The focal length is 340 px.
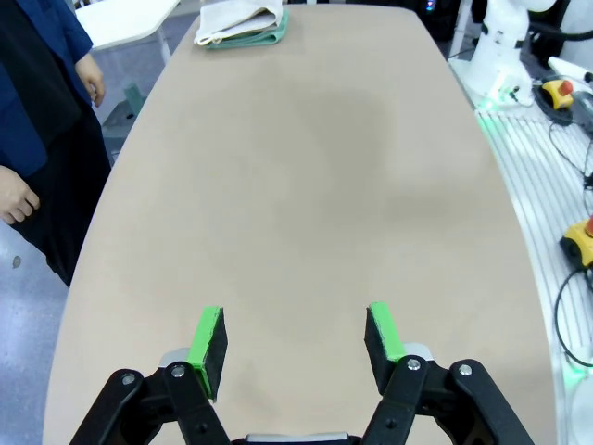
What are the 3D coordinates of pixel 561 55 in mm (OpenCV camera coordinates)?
(2389, -1554, 2007)

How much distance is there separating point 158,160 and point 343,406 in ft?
1.37

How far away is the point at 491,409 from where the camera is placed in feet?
0.24

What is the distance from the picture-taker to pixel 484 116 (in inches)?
27.85

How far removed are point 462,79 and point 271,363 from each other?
2.785 feet

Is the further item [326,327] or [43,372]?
[43,372]

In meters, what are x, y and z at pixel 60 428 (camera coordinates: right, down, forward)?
(-0.274, 0.234, 0.272)

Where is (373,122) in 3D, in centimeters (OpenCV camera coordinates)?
(12.2, -16.5, 49.5)

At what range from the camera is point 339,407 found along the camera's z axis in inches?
11.50

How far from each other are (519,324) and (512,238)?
4.59 inches

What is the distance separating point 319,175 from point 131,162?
0.29 metres

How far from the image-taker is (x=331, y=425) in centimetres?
28.3

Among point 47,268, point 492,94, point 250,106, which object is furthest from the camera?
point 47,268

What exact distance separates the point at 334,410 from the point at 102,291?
30.3cm

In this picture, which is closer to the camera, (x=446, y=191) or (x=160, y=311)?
(x=160, y=311)

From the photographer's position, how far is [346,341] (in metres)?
0.33

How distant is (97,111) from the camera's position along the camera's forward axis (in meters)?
2.04

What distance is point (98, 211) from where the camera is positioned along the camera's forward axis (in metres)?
0.43

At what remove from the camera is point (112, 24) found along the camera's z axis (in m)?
0.86

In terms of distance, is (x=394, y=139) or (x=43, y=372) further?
(x=43, y=372)

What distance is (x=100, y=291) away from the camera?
1.203 feet

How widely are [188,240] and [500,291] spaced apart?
38.3 centimetres

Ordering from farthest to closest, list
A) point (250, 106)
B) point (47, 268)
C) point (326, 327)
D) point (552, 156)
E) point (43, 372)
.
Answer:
point (47, 268) > point (43, 372) > point (552, 156) > point (250, 106) > point (326, 327)
